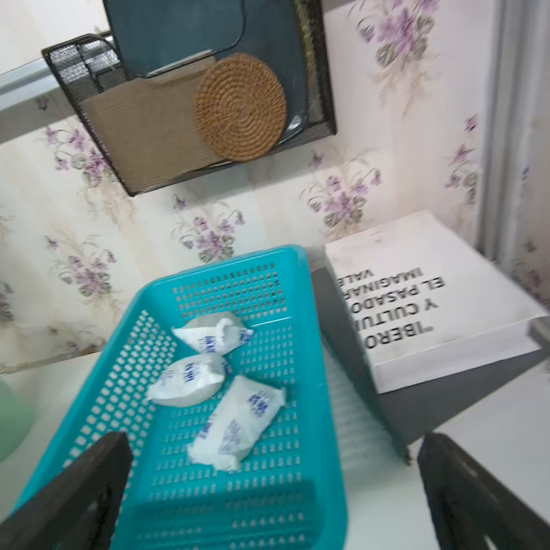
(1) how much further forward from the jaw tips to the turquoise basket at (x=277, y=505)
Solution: The turquoise basket at (x=277, y=505): 10.6 centimeters.
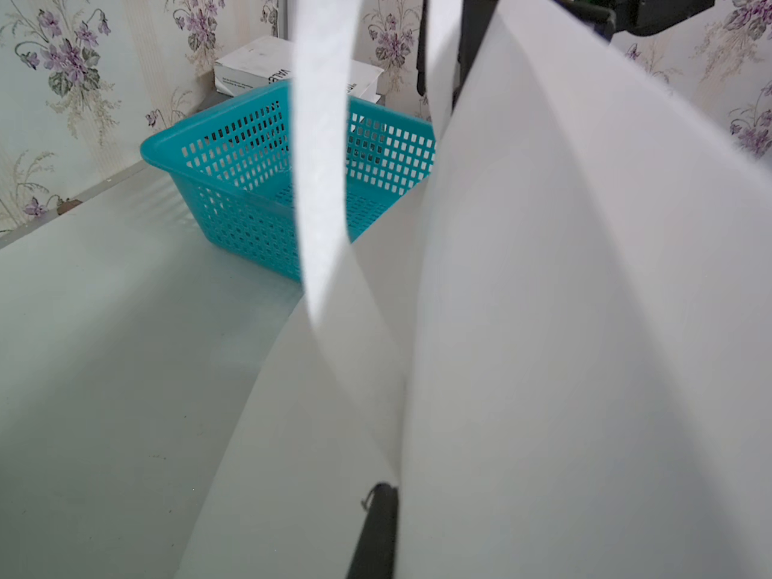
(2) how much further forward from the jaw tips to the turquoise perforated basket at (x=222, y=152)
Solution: The turquoise perforated basket at (x=222, y=152): 40.0 centimeters.
